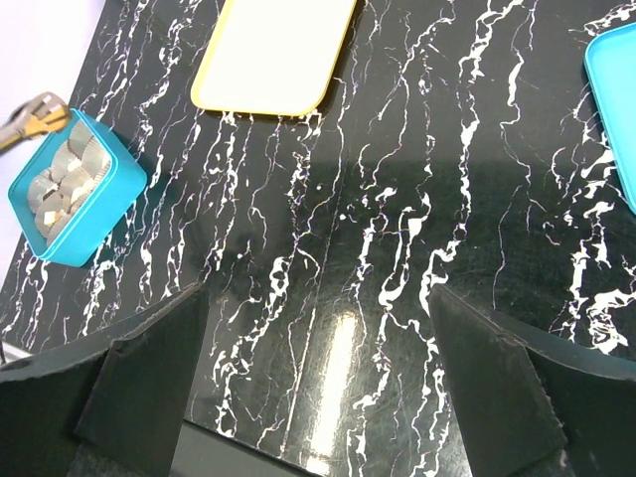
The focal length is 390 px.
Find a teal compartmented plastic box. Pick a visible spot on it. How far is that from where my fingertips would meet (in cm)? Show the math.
Where the fingertips would meet: at (317, 293), depth ~ 14.9 cm
Teal compartmented plastic box: at (93, 221), depth ~ 55.1 cm
Forward = object depth - fingertip depth = 55.1 - 14.9 = 40.2 cm
Right of the fingertips ~ -32.4 cm
Down from the fingertips ~ -5.0 cm
Distance = sqrt(forward**2 + right**2 + down**2) = sqrt(40.2**2 + (-32.4)**2 + (-5.0)**2) = 51.9 cm
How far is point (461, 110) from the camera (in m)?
0.40
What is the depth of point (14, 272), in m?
0.65
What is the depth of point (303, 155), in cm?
47.0
